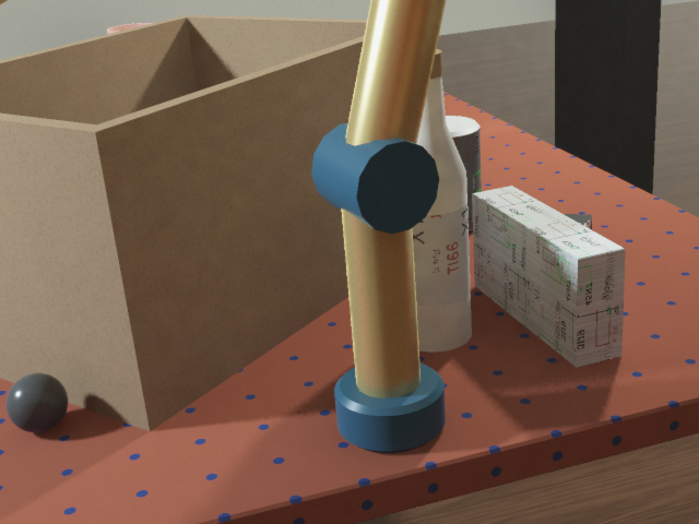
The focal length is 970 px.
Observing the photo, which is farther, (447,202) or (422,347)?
(422,347)

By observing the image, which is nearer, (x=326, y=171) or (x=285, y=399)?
(x=326, y=171)

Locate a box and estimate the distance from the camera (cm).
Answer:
[549,274], 74.1 cm

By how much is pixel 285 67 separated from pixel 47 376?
0.29 m

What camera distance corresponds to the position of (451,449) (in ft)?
2.12

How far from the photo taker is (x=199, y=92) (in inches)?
27.42

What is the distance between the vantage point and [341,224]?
85.3 cm

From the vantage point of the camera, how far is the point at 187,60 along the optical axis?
106.6 centimetres

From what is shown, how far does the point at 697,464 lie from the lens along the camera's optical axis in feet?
5.34

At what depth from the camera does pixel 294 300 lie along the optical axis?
81.4 centimetres

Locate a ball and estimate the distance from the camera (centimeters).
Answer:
(36, 403), 68.2 centimeters

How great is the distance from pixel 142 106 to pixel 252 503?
1.784ft

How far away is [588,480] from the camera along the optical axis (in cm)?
160.8

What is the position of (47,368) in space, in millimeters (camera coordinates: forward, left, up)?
(743, 230, -81)

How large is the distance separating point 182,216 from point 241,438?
0.16m

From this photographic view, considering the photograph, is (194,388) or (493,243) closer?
(194,388)

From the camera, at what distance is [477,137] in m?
0.97

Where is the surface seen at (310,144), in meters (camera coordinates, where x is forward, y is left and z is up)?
(0.798, 0.032, 0.096)

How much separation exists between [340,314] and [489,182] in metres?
0.37
